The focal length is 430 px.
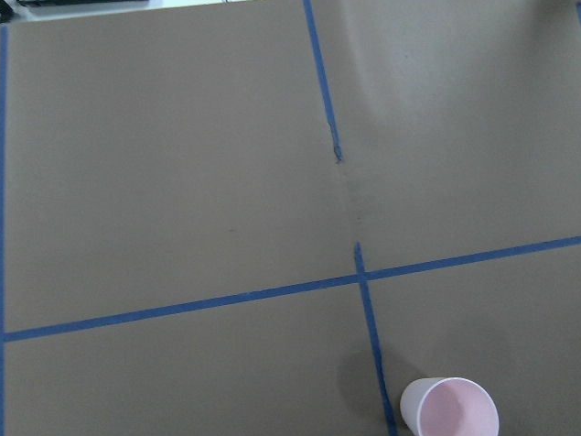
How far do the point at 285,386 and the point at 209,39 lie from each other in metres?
0.421

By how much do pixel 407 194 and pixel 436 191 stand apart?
3.7 cm

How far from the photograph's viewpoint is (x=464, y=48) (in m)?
0.564

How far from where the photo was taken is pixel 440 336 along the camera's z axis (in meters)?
0.479

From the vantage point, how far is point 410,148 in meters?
0.525

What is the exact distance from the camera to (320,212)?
497 millimetres

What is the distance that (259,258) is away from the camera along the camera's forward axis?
0.478 meters

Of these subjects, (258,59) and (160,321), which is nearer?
(160,321)

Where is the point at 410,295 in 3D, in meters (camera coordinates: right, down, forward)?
(0.137, 0.088, 0.485)

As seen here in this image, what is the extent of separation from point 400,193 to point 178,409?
0.343m

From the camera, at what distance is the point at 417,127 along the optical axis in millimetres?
532

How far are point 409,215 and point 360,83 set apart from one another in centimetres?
17.7

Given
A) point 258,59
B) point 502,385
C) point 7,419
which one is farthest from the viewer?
point 258,59

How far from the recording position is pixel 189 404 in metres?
0.439

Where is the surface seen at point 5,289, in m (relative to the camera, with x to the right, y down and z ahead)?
(-0.300, 0.076, 0.446)

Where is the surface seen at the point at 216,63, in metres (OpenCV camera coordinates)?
(-0.091, -0.190, 0.525)

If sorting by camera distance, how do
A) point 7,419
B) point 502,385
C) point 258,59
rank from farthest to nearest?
point 258,59
point 502,385
point 7,419

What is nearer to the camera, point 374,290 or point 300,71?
point 374,290

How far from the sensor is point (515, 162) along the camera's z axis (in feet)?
1.753

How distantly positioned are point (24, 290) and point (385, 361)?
39.4 centimetres

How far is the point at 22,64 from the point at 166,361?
0.385 metres

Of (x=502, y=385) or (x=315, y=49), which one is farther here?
(x=315, y=49)

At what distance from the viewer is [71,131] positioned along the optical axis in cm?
48.9
